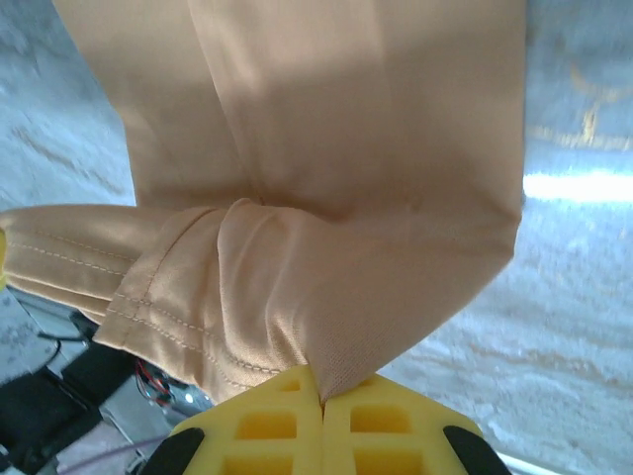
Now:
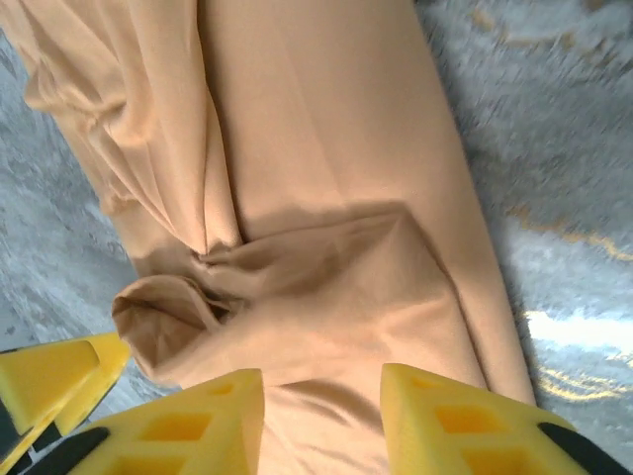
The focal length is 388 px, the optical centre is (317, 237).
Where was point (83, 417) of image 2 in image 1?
out of view
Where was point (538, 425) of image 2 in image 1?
on the gripper
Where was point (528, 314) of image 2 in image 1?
moved
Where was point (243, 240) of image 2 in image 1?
out of view
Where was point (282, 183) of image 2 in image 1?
out of view
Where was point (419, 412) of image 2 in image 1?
on the gripper
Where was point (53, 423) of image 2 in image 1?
out of view
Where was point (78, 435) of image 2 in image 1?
on the gripper
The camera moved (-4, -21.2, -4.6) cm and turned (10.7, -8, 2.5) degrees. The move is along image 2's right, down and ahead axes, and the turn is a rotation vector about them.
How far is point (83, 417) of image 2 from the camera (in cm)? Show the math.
In image 1: out of view, so can't triangulate
Estimated depth ≈ 22.8 cm
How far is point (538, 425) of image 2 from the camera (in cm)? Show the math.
In image 1: it moves with the camera, so can't triangulate
Estimated depth ≈ 6.2 cm
